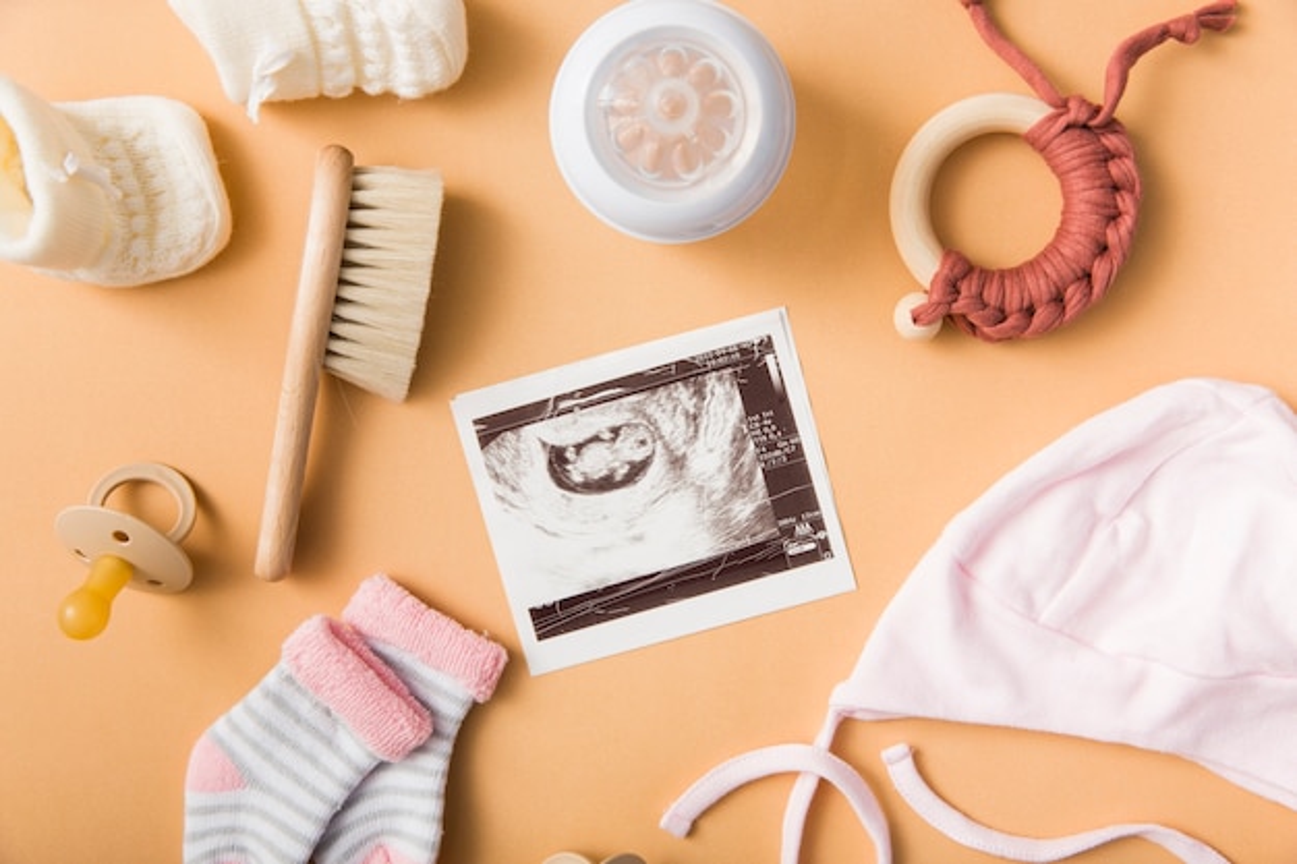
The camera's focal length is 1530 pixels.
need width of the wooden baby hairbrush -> It measures about 0.040 m.
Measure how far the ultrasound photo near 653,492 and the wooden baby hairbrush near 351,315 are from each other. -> Around 0.113 m, point to point.
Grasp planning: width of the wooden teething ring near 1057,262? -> Somewhere near 0.077 m.
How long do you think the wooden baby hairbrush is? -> Around 0.133 m, longest side.
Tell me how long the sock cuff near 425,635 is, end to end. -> around 0.053 m
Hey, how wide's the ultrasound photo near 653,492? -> My estimate is 0.110 m.
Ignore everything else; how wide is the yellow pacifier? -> Somewhere near 0.045 m.
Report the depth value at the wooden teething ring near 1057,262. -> About 0.483 m.
